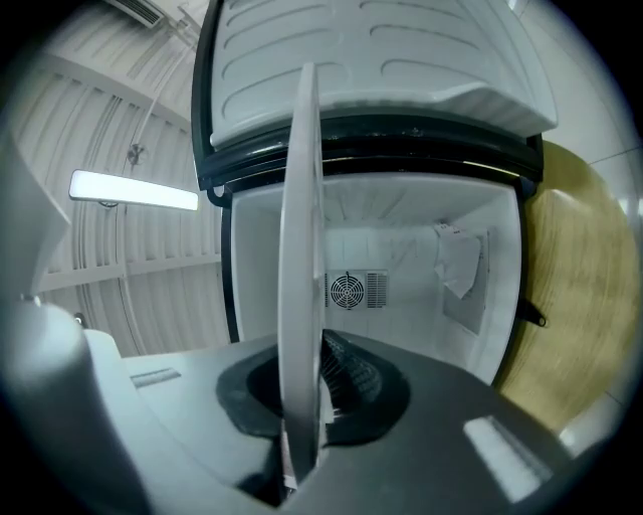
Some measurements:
Q: From this vantage point, how far off is the spot at (340, 251)?
A: 258 millimetres
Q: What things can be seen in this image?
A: Gripper, thin white panel, open fridge-like compartment, fan grille, white sheet, round wooden surface, ceiling light
Q: What's the z-distance of the round fan grille at (347, 291) from the camera?
A: 254 millimetres
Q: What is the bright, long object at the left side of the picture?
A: A ceiling light
Q: Depth reading at the spot at (379, 228)?
A: 247 millimetres
Q: What's the depth to the spot at (339, 289)?
A: 256 millimetres
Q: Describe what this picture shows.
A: A fisheye wrist-camera view, turned on its side, shows a gripper holding a thin white panel in front of an open white compartment that looks like a small fridge.
